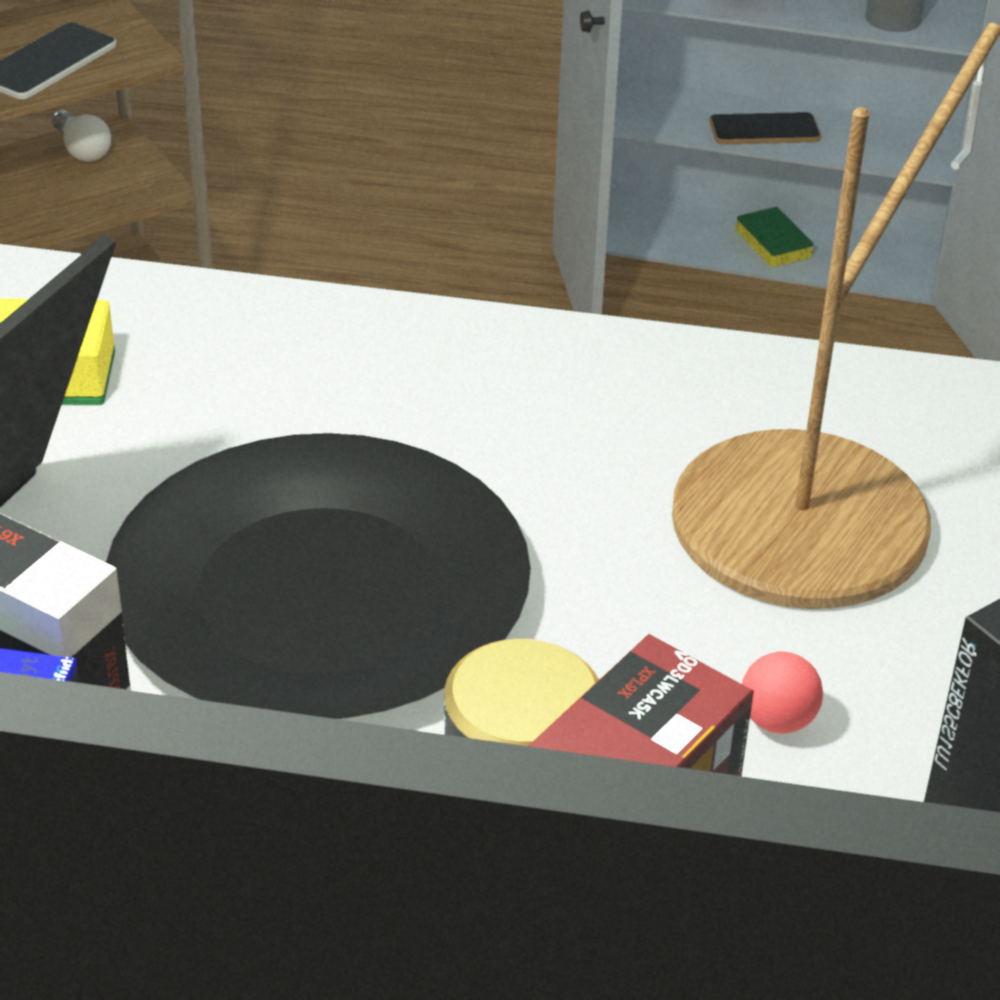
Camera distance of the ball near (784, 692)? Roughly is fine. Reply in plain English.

Close to 4 feet.

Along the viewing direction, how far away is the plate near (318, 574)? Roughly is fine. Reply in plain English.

The plate near (318, 574) sits about 4 feet away.

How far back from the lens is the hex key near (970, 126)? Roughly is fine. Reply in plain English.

I'd estimate 4 feet.

